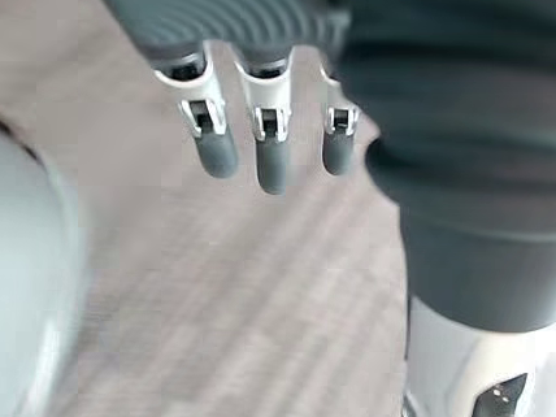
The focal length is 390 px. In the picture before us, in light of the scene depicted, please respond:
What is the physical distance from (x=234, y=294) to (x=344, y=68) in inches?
22.47

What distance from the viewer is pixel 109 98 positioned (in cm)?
56.4

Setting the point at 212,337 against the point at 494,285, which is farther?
the point at 212,337

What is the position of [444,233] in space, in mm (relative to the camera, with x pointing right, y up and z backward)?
(32, -4, -71)

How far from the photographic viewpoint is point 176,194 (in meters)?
0.59

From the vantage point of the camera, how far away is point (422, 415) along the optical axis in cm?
10.8

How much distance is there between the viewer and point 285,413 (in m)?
0.63

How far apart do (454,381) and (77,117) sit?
0.56m

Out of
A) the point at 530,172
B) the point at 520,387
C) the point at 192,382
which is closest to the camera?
the point at 530,172

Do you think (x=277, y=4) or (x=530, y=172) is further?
(x=277, y=4)

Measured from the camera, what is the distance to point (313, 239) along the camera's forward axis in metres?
0.69

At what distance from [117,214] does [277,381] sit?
352mm

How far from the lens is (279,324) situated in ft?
2.12

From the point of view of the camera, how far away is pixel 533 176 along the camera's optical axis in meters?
0.06

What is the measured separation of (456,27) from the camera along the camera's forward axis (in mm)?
53

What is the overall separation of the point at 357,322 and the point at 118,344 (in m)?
0.41

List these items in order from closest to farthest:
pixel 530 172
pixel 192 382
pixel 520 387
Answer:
pixel 530 172
pixel 520 387
pixel 192 382

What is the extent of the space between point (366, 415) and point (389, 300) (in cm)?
23.0

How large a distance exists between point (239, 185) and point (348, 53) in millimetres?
571

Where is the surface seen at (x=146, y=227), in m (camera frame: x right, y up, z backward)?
(-0.175, -0.029, -0.565)

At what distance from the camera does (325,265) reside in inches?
27.51

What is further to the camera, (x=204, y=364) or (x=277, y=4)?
(x=204, y=364)

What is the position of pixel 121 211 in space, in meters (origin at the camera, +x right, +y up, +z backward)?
(-0.200, -0.006, -0.553)
